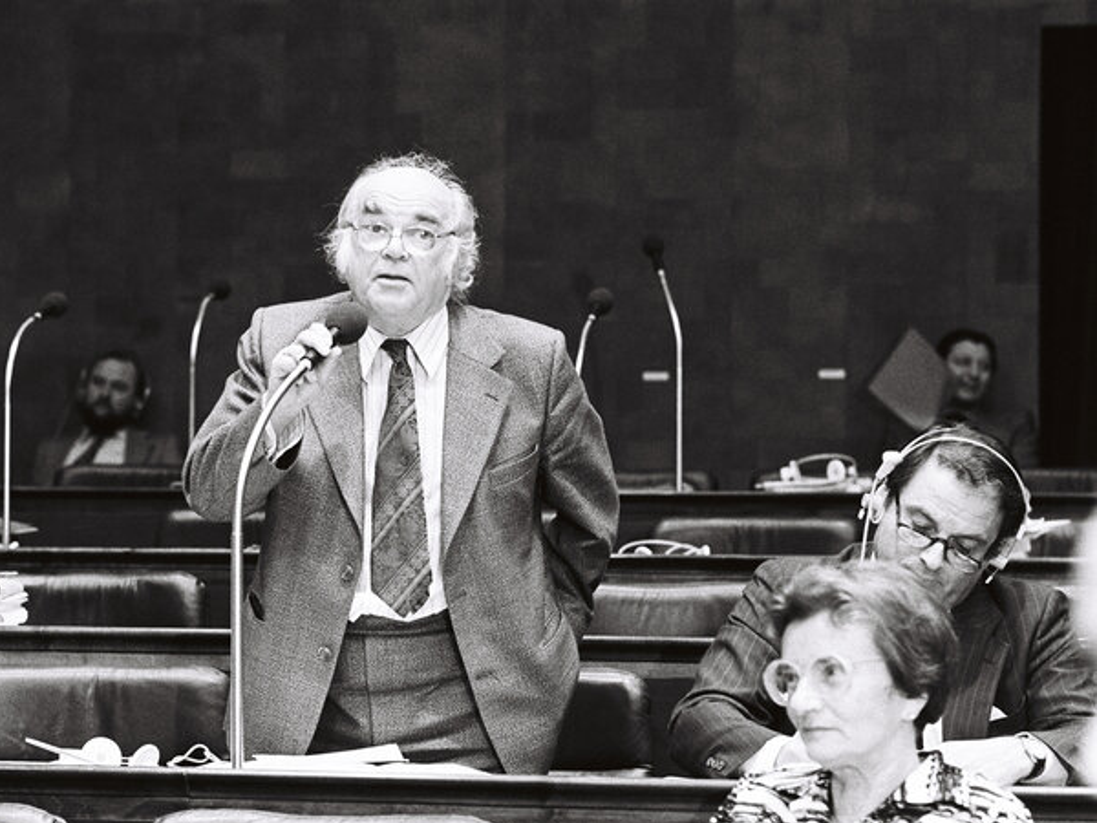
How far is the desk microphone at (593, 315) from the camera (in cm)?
1342.2
